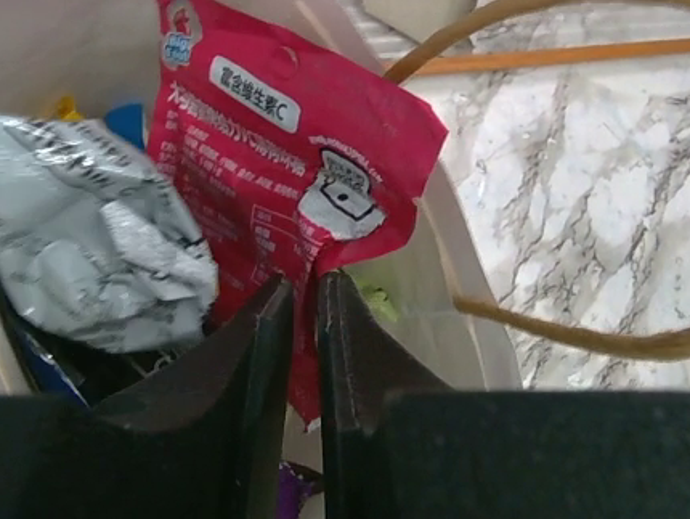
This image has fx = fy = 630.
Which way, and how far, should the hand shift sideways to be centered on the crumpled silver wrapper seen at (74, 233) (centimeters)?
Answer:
4.8 centimeters left
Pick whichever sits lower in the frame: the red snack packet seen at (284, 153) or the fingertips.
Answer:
the fingertips
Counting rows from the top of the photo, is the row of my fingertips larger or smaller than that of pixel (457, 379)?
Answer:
smaller
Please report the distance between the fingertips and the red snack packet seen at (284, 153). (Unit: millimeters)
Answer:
about 33 millimeters
